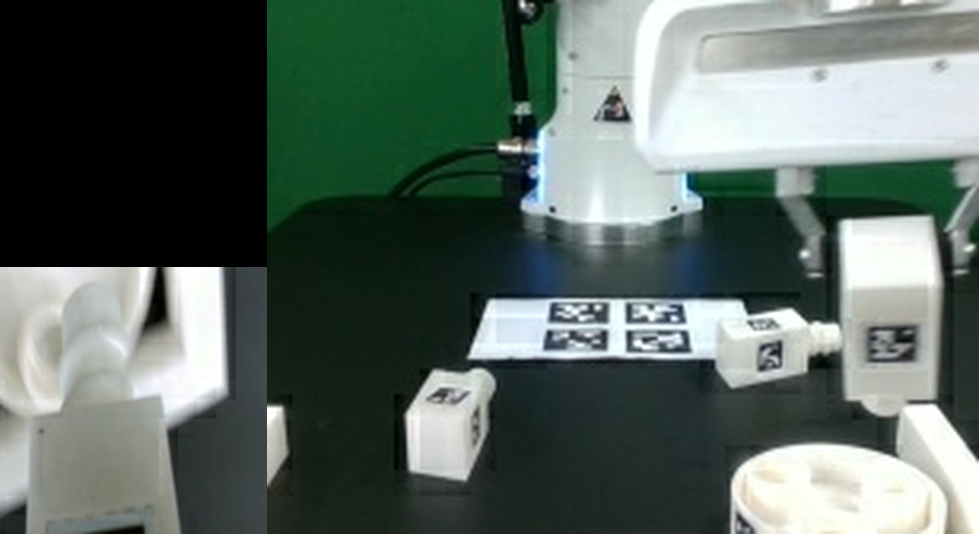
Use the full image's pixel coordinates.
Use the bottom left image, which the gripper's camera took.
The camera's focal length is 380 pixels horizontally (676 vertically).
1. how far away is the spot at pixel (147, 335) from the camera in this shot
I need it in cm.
22 centimetres
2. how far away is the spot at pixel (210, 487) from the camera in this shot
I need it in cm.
26 centimetres
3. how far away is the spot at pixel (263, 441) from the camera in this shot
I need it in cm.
26 centimetres
